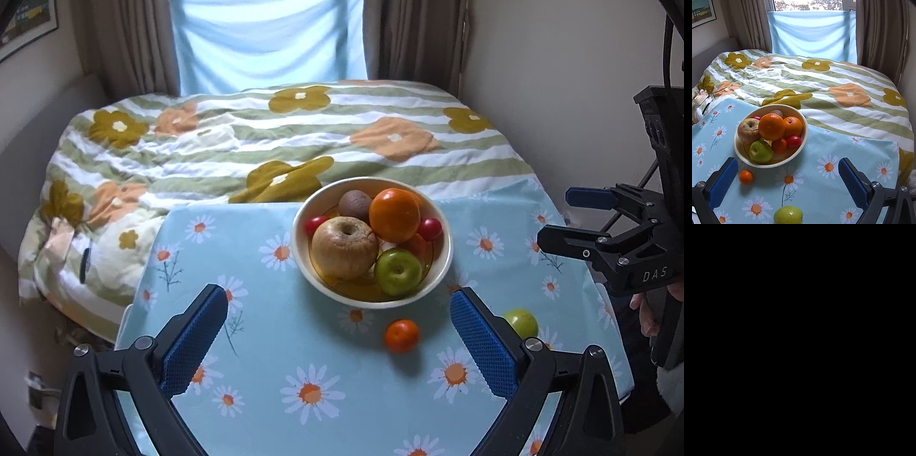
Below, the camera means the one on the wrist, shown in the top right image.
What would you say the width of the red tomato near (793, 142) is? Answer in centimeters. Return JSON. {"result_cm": 3.4}
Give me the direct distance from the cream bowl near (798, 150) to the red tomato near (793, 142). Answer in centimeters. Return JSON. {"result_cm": 2.4}
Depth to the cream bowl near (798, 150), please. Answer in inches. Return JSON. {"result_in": 9.9}
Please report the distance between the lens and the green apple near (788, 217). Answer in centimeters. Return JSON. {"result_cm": 15.6}
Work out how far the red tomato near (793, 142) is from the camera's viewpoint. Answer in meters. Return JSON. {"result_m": 0.266}
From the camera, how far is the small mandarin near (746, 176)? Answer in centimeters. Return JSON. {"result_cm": 23.4}
